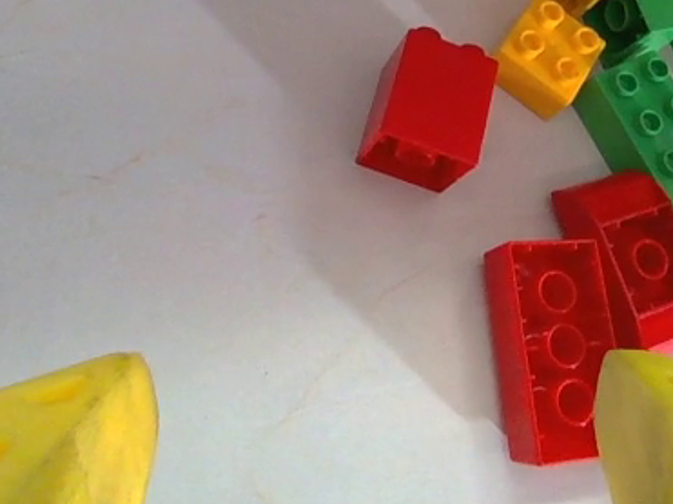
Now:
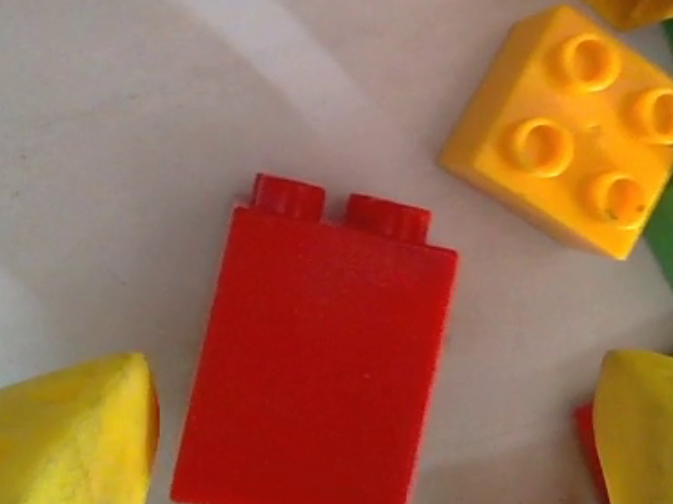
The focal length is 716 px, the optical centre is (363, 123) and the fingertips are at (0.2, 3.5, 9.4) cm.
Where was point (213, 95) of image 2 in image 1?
[377, 25]
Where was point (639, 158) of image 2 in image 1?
[575, 57]
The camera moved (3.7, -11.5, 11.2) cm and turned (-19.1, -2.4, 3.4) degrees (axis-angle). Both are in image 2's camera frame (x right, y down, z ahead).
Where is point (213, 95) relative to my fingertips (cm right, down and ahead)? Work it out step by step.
Same point in image 1: (377, 25)
Lens distortion: small
Corrected for the turn = (377, 25) rotated by (19.1, 2.4, -3.4) degrees = (396, -242)
Parallax in y = -242 − 95 = -337 px
Pixels from centre = -242 − 123 = -365 px
Depth = (focal length × move down − pixels from centre × move ahead) ÷ parallax = (716 × (-11.5) − (-365) × 11.2) ÷ (-337) = (-8234 − (-4088)) ÷ (-337) = -4146 ÷ (-337) = 12.3 cm
Right of the camera = (x − centre x) × depth ÷ focal length = (213 − 363) × 12.3 ÷ 716 = -2.6 cm
Down from the camera = (y − centre y) × depth ÷ focal length = (95 − 123) × 12.3 ÷ 716 = -0.5 cm
From the fingertips = (right, down, depth) − fingertips = (-2.6, -0.5, 12.3) − (0.2, 3.5, 9.4) = (-2.8, -4.0, 2.9) cm
Would closing now pinch that exact spot? no
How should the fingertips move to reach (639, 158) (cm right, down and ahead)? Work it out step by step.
Same point in image 1: (575, 57)
Lens distortion: small
Corrected for the turn = (575, 57) rotated by (19.1, 2.4, -3.4) degrees = (618, -220)
Parallax in y = -220 − 158 = -378 px
Pixels from centre = -220 − 123 = -343 px
Depth = (focal length × move down − pixels from centre × move ahead) ÷ parallax = (716 × (-11.5) − (-343) × 11.2) ÷ (-378) = (-8234 − (-3841.6)) ÷ (-378) = -4392.4 ÷ (-378) = 11.6 cm
Right of the camera = (x − centre x) × depth ÷ focal length = (639 − 363) × 11.6 ÷ 716 = 4.5 cm
Down from the camera = (y − centre y) × depth ÷ focal length = (158 − 123) × 11.6 ÷ 716 = 0.6 cm
From the fingertips = (right, down, depth) − fingertips = (4.5, 0.6, 11.6) − (0.2, 3.5, 9.4) = (4.3, -2.9, 2.2) cm
Would closing now pinch that exact spot? no
